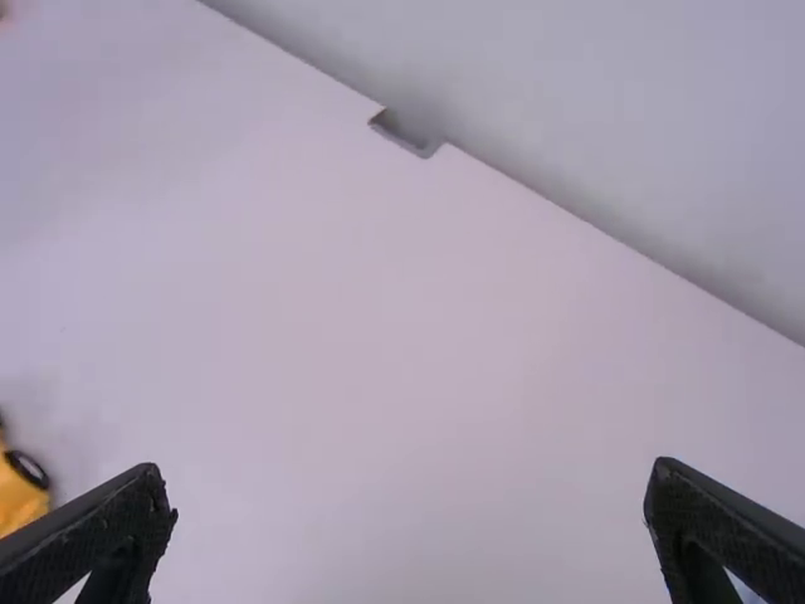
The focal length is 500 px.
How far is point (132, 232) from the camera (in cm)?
34.4
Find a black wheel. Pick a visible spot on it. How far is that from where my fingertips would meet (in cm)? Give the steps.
Where the fingertips would meet: pixel (407, 488), depth ~ 9.5 cm
Black wheel: pixel (27, 466), depth ~ 26.1 cm
Ahead = object depth - fingertip depth = 26.1 - 9.5 = 16.6 cm
Right of the fingertips ~ -20.3 cm
Down from the fingertips ~ 5.0 cm
Distance = sqrt(ahead**2 + right**2 + down**2) = sqrt(16.6**2 + (-20.3)**2 + 5.0**2) = 26.7 cm
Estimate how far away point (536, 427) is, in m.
0.303
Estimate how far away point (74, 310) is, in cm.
30.9
